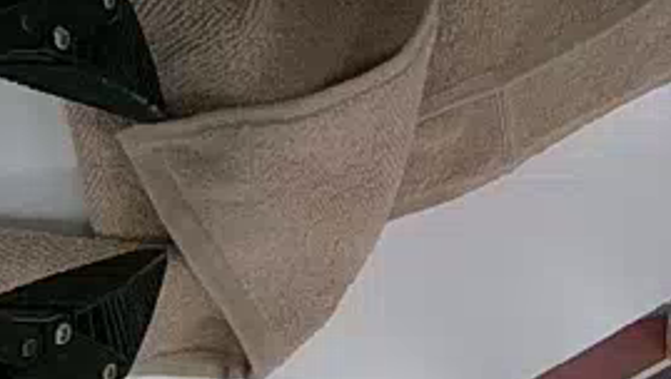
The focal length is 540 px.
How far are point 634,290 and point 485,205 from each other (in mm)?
204

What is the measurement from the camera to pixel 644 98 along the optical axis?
1.057 feet

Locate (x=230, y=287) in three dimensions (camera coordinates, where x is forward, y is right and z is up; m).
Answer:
(0.241, -0.046, -0.043)

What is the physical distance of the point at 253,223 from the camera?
228mm

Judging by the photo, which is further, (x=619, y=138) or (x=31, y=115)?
(x=619, y=138)

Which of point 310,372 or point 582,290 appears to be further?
point 582,290

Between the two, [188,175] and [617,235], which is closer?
[188,175]

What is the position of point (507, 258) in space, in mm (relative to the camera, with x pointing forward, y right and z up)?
(364, 117, -47)

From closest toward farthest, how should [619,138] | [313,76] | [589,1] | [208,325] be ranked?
[313,76] → [589,1] → [208,325] → [619,138]

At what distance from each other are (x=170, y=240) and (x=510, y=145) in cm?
17.4

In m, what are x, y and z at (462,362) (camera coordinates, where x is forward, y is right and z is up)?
(0.420, 0.099, -0.135)

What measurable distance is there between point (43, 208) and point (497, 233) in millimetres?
256

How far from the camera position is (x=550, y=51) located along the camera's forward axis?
0.25 metres

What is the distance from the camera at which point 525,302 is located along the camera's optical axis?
0.40 meters

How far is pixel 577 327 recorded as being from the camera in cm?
44.4

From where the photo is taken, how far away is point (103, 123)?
215mm

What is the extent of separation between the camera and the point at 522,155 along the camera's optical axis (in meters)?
0.29

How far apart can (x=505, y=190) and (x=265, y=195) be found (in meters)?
0.17

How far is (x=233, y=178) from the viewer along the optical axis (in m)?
0.21

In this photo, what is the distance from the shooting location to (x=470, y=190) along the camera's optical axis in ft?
0.97

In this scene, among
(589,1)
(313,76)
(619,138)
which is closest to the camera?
(313,76)

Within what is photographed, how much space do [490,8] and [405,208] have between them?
0.364 feet

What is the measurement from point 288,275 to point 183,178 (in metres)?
0.07
